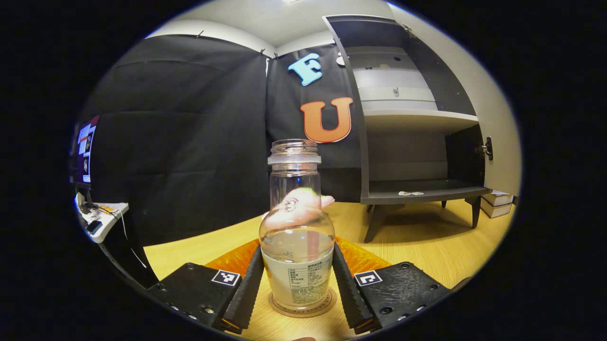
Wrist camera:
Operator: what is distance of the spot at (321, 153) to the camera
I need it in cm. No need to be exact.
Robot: Roughly 76 centimeters.
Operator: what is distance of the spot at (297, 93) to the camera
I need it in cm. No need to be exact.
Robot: Roughly 83 centimeters.
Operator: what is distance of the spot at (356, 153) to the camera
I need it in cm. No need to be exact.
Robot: Roughly 68 centimeters.
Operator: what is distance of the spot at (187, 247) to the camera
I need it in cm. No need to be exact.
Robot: Roughly 25 centimeters.
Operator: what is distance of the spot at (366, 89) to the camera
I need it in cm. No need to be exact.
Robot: Roughly 48 centimeters.
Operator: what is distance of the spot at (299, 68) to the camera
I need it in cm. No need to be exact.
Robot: Roughly 83 centimeters.
